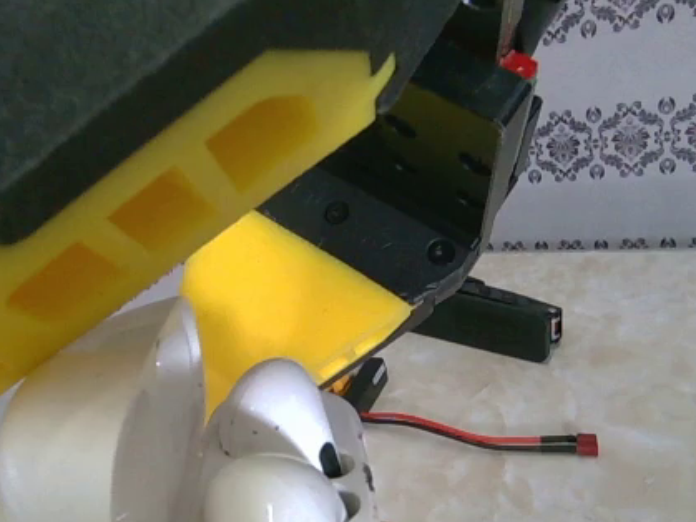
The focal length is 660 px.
Between pixel <213, 248> and pixel <191, 496>, how far is it?
1. 144 mm
2. 94 mm
3. 341 mm
4. 222 mm
2. 94 mm
Does pixel <534, 231> sit beyond the 1000 mm mark from the camera?
1. Yes
2. No
2. No
So is pixel <263, 293> further from the camera than 400 mm, would you say?
1. No
2. Yes
1. No
